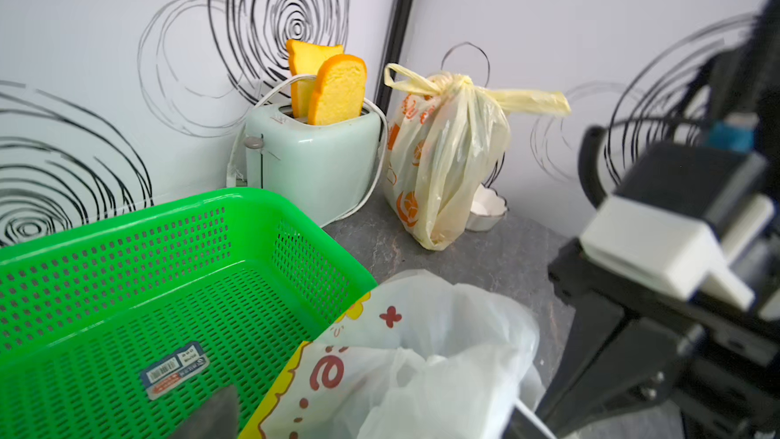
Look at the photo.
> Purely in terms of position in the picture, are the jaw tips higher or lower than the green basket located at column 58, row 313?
Lower.
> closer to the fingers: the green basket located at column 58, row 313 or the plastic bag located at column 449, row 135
The green basket.
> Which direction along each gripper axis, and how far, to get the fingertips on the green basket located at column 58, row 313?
Left by 28.5 cm, then down by 10.6 cm, then forward by 15.7 cm.
